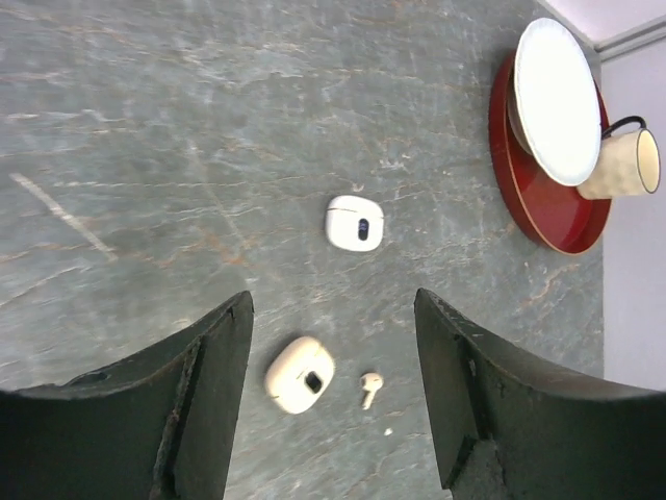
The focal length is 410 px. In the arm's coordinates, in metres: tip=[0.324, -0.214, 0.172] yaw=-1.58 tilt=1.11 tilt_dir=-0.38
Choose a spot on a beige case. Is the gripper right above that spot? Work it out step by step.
Beige case: at (299, 375)
Going straight down, the gripper lands at: (200, 301)
Error right in the picture ≈ 0.067 m
Error up in the picture ≈ -0.054 m
Picture right, in the arm's axes = (cos(yaw), sin(yaw)) = (cos(-1.58), sin(-1.58)) = (-0.009, -1.000)
Picture up, in the arm's axes = (-sin(yaw), cos(yaw)) = (1.000, -0.009)
Move = error right × picture right + error up × picture up = 0.067 × (-0.009, -1.000) + (-0.054) × (1.000, -0.009) = (-0.055, -0.067) m
Target = tip + move = (0.324, -0.214) + (-0.055, -0.067) = (0.269, -0.281) m
Distance to move = √((-0.055)² + (-0.067)²) = 0.087 m
Lined up (within 0.02 m)? 0.087 ≥ 0.02, so no
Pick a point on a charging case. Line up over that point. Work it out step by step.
Charging case: at (355, 219)
Going straight down, the gripper lands at: (200, 301)
Error right in the picture ≈ 0.115 m
Error up in the picture ≈ 0.065 m
Picture right, in the arm's axes = (cos(yaw), sin(yaw)) = (cos(-1.58), sin(-1.58)) = (-0.009, -1.000)
Picture up, in the arm's axes = (-sin(yaw), cos(yaw)) = (1.000, -0.009)
Move = error right × picture right + error up × picture up = 0.115 × (-0.009, -1.000) + 0.065 × (1.000, -0.009) = (0.064, -0.116) m
Target = tip + move = (0.324, -0.214) + (0.064, -0.116) = (0.388, -0.330) m
Distance to move = √(0.064² + (-0.116)²) = 0.132 m
Lined up before moving (within 0.02 m)? 0.132 ≥ 0.02, so no
